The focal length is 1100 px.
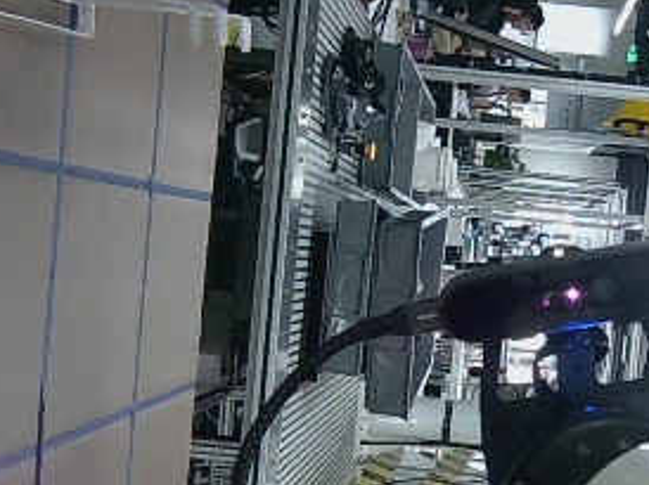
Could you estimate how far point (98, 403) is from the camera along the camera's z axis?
110.3 centimetres

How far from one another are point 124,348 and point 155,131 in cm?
23.1

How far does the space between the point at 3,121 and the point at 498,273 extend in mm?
601

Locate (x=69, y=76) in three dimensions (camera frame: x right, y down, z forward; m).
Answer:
(-0.210, -0.137, 0.971)

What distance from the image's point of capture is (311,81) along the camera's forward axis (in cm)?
199.9

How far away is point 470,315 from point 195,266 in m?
1.059

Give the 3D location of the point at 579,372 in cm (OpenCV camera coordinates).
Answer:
(8.0, 4.1, 33.9)

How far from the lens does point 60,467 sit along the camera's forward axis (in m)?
1.024

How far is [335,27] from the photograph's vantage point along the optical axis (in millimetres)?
2118

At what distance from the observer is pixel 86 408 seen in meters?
1.076

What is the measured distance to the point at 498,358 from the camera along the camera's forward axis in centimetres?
35.2

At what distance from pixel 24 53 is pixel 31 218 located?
13.1 cm

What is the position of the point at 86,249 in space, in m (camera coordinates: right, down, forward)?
(-0.214, 0.008, 1.044)

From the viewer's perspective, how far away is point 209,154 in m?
1.407

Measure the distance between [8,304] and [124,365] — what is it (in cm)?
28.2

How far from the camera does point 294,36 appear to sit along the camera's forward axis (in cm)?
195.5

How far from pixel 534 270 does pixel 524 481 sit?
6.7 cm

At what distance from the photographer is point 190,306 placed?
4.536 feet
